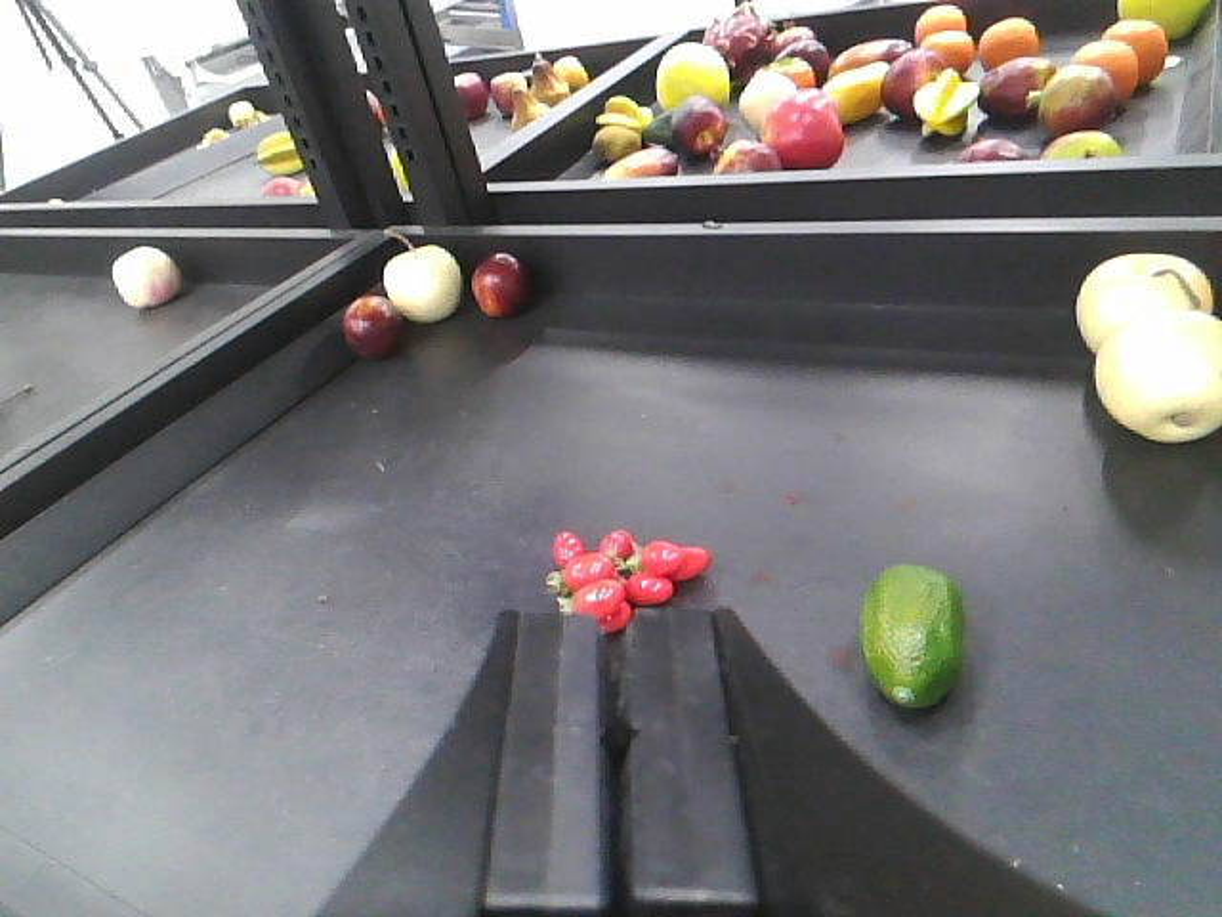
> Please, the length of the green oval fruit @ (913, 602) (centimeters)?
7.3 centimeters
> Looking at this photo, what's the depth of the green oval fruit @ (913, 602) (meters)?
0.471 meters
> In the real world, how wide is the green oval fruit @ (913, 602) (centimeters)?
4.8 centimeters
